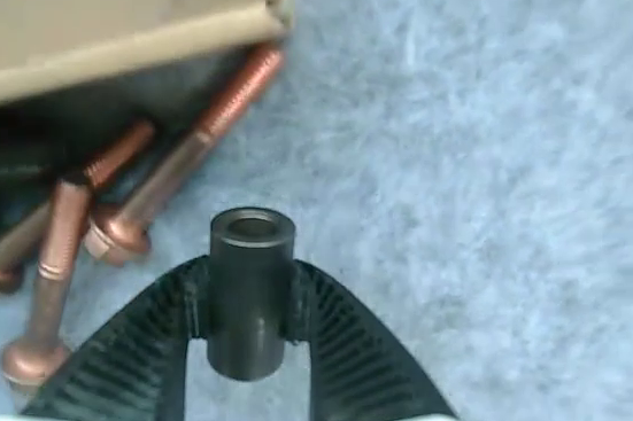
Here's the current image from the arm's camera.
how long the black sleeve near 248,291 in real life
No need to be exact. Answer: Approximately 4 cm.
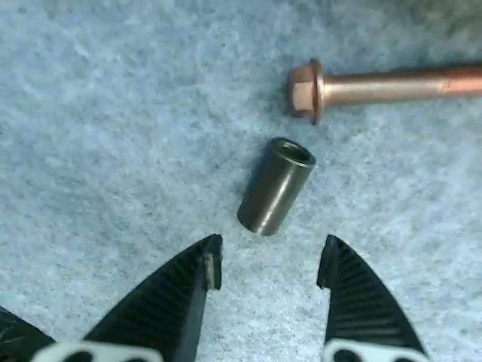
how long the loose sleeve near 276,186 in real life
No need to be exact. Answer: Approximately 4 cm.
